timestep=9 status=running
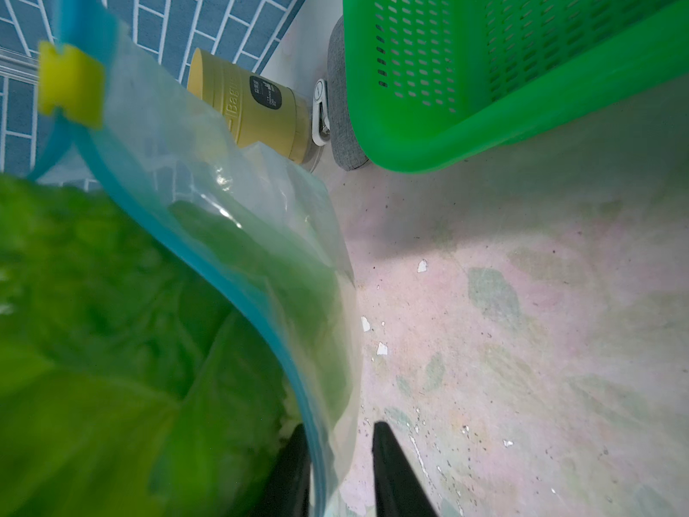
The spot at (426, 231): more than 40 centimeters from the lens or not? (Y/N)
N
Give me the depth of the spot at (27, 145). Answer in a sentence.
The z-distance from the camera to the spot at (27, 145) is 56.0 centimeters.
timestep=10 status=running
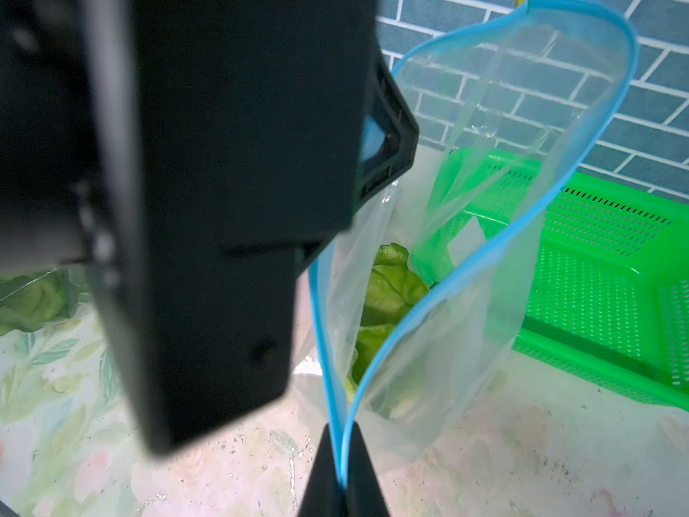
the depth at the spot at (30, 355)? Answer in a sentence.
The estimated depth of the spot at (30, 355) from the camera is 35.1 centimeters.
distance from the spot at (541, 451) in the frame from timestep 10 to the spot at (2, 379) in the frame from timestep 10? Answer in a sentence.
Taking depth into account, the spot at (541, 451) in the frame from timestep 10 and the spot at (2, 379) in the frame from timestep 10 are 64.9 centimeters apart.
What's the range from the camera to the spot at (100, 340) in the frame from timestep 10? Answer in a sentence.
The z-distance from the camera to the spot at (100, 340) in the frame from timestep 10 is 36.5 centimeters.
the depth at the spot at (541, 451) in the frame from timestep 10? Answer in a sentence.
The camera is separated from the spot at (541, 451) in the frame from timestep 10 by 33.5 centimeters.
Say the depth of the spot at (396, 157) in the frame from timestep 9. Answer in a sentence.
The z-distance from the camera to the spot at (396, 157) in the frame from timestep 9 is 16.9 centimeters.
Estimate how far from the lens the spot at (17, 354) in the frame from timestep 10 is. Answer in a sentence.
The depth of the spot at (17, 354) in the frame from timestep 10 is 35.0 centimeters.
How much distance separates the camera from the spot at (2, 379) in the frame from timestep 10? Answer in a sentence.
The spot at (2, 379) in the frame from timestep 10 is at a depth of 33.5 centimeters.
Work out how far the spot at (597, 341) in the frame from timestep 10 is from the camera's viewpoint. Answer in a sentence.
The spot at (597, 341) in the frame from timestep 10 sits 40.2 centimeters from the camera.
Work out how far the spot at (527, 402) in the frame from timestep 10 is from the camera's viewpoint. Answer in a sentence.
The spot at (527, 402) in the frame from timestep 10 is at a depth of 36.1 centimeters.
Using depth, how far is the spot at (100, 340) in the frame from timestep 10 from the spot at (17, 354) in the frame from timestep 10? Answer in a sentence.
The direct distance between the spot at (100, 340) in the frame from timestep 10 and the spot at (17, 354) in the frame from timestep 10 works out to 9.9 centimeters.
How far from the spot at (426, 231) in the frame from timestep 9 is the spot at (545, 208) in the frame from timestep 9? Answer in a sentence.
The straight-line distance between the spot at (545, 208) in the frame from timestep 9 and the spot at (426, 231) in the frame from timestep 9 is 9.0 centimeters.
